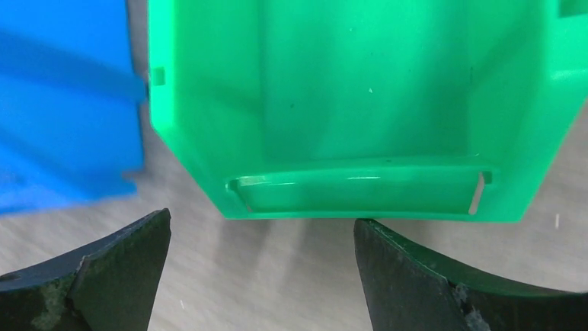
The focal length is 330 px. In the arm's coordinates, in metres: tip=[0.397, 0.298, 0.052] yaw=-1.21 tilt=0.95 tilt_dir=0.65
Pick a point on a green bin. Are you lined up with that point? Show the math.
Green bin: pixel (346, 108)
Spot straight below the gripper: (260, 221)
Gap right in the image ≈ 0.035 m
Gap up in the image ≈ 0.055 m
Image right, in the arm's axes = (cos(yaw), sin(yaw)) = (cos(-1.21), sin(-1.21)) = (0.353, -0.936)
Image up, in the arm's axes = (-sin(yaw), cos(yaw)) = (0.936, 0.353)
Move = gap right × image right + gap up × image up = 0.035 × (0.353, -0.936) + 0.055 × (0.936, 0.353) = (0.064, -0.013) m
New position = tip + move = (0.397, 0.298) + (0.064, -0.013) = (0.461, 0.285) m
Length of the move = √(0.064² + (-0.013)²) = 0.065 m
Lined up (within 0.02 m)? 0.065 ≥ 0.02, so no
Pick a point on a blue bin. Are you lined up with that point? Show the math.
Blue bin: pixel (43, 91)
Spot straight below the gripper: (260, 221)
Gap right in the image ≈ -0.090 m
Gap up in the image ≈ 0.059 m
Image right, in the arm's axes = (cos(yaw), sin(yaw)) = (cos(-1.21), sin(-1.21)) = (0.353, -0.936)
Image up, in the arm's axes = (-sin(yaw), cos(yaw)) = (0.936, 0.353)
Move = gap right × image right + gap up × image up = -0.090 × (0.353, -0.936) + 0.059 × (0.936, 0.353) = (0.023, 0.105) m
New position = tip + move = (0.397, 0.298) + (0.023, 0.105) = (0.420, 0.403) m
Length of the move = √(0.023² + 0.105²) = 0.107 m
Lined up (within 0.02 m)? 0.107 ≥ 0.02, so no
